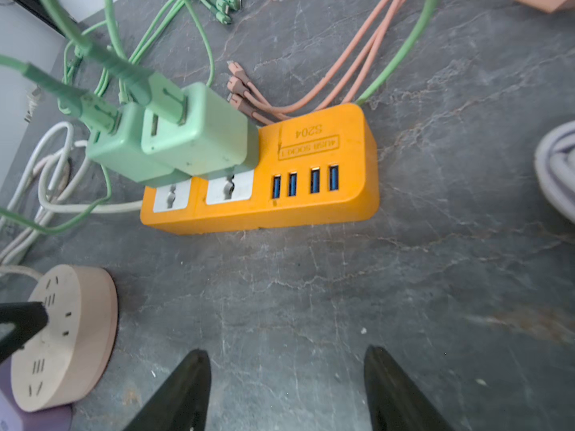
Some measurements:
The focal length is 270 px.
- If the orange power strip were spun around to face directly away from the round beige socket, which side of the picture would it be facing, left or right?
- right
- After a horizontal flip of the picture, which one should I tell a viewer is the rightmost, the orange power strip or the round beige socket?
- the round beige socket
